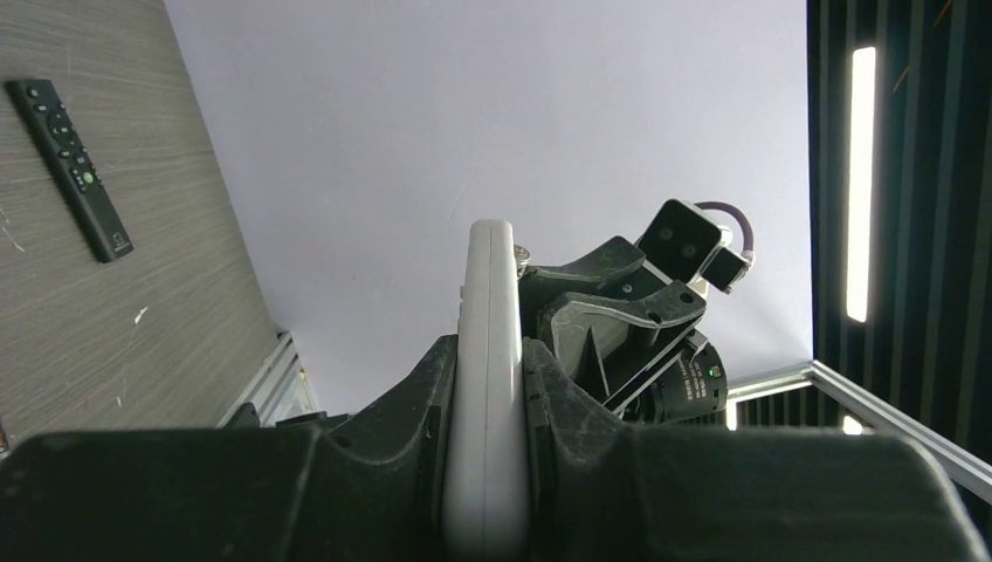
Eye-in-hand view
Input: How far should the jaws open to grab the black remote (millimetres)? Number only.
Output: 31
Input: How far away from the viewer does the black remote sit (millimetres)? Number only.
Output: 394
